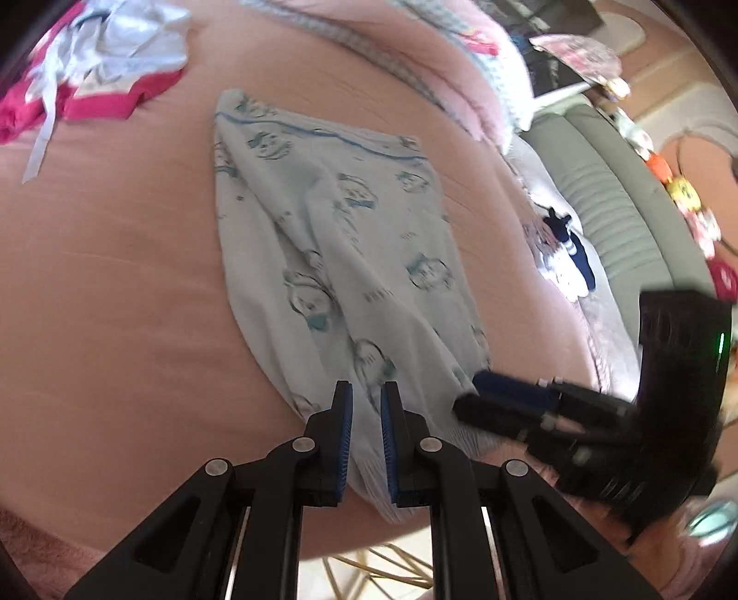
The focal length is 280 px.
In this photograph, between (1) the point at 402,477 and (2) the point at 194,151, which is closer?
(1) the point at 402,477

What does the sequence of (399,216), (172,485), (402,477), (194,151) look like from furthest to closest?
(399,216), (194,151), (172,485), (402,477)

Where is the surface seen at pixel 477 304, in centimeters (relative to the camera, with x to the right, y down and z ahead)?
(12.2, -0.9, 29.7)

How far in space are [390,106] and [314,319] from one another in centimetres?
46.3

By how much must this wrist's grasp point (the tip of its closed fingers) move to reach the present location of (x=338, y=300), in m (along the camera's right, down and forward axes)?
(-0.016, -0.042, 0.035)

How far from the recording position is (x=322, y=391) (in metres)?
0.15

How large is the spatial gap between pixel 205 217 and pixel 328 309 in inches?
3.95

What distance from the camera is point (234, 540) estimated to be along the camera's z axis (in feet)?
0.15

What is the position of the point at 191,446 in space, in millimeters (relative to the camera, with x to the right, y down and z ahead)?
(-83, 63, 106)

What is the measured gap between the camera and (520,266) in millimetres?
431

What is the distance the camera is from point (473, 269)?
32.2 centimetres

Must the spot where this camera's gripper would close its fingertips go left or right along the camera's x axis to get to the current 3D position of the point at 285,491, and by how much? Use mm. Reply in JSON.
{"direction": "left", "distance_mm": 19}

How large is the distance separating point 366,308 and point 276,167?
12.7cm

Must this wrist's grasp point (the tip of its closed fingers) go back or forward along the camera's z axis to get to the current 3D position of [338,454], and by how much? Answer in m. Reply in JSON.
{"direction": "back", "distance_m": 0.057}

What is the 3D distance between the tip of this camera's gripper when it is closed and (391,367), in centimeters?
3.5

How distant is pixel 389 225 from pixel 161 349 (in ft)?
0.65

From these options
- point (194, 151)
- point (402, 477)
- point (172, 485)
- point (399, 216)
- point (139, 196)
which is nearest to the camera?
point (402, 477)

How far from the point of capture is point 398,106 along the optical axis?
44.3 centimetres

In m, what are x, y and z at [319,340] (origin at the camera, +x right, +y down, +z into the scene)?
(-0.026, 0.015, 0.156)

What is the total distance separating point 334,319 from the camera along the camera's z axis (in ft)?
0.54

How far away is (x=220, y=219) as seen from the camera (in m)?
0.16

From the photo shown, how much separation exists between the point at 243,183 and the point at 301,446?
6.86 inches

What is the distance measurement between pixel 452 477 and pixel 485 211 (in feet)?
1.53

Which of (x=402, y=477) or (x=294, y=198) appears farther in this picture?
(x=294, y=198)

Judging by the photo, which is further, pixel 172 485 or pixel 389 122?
pixel 389 122

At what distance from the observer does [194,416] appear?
0.11 meters

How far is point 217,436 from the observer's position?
11.5 cm
